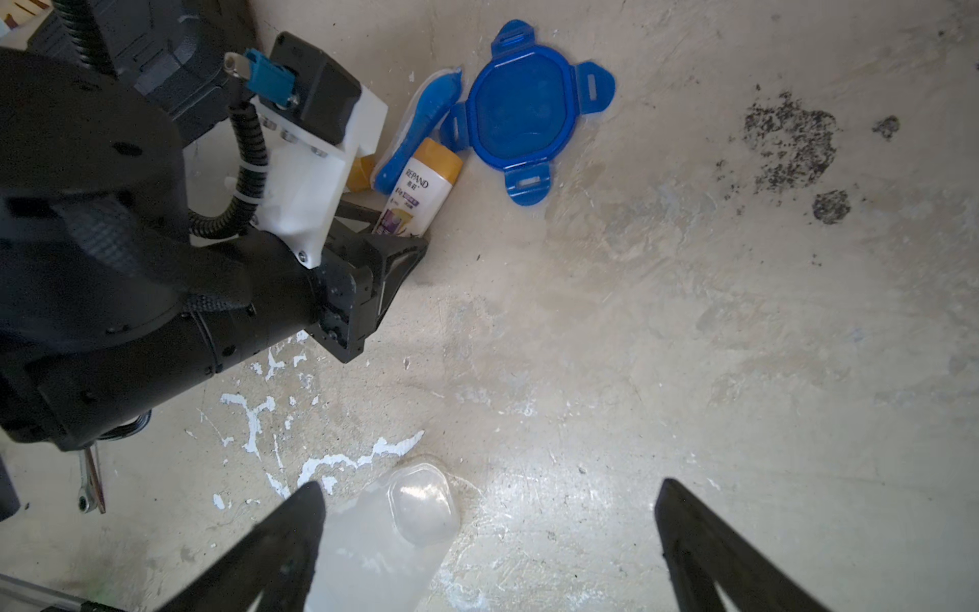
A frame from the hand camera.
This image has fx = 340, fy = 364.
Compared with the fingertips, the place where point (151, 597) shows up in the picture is lower.
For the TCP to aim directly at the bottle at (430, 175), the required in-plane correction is 4 centimeters to the left and 5 centimeters up.
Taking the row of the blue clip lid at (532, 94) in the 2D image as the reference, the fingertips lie below it.
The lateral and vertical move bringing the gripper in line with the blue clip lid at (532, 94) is 3 centimeters to the right and 10 centimeters up.
